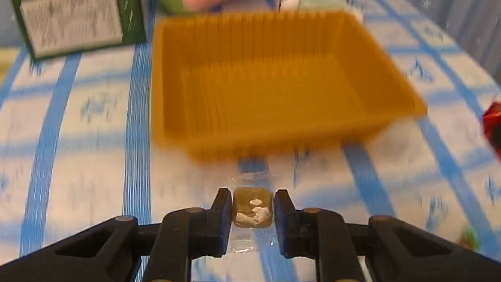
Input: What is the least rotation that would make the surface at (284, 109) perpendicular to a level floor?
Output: 88°.
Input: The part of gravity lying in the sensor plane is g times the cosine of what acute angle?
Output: 52°.
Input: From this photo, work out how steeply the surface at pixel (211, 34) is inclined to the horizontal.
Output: 74°.
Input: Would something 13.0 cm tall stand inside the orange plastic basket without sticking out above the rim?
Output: Nope.
